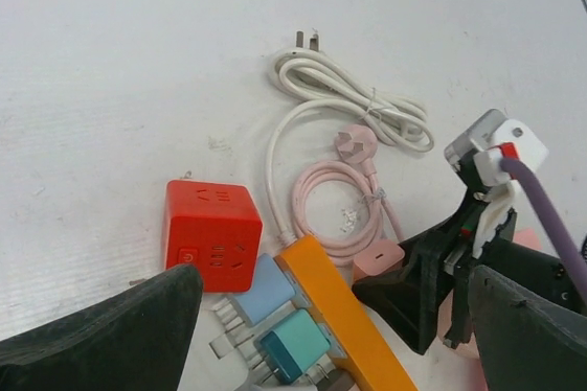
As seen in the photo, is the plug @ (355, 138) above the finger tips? Yes.
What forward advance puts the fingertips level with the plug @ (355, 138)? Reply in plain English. 24.7 centimetres.
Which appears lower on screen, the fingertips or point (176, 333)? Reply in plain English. In the shot, point (176, 333) appears lower than the fingertips.
